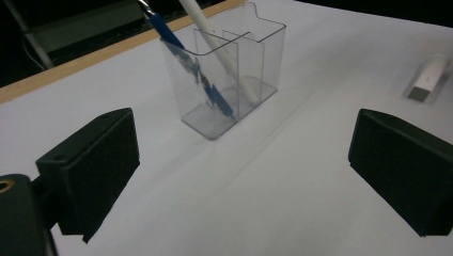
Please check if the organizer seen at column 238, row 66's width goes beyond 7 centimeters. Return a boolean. True
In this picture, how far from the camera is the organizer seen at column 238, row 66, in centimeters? 22.4 centimeters
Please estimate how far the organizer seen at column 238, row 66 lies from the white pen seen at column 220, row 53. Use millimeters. 32 millimeters
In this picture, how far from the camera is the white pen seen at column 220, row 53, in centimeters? 19.7 centimeters
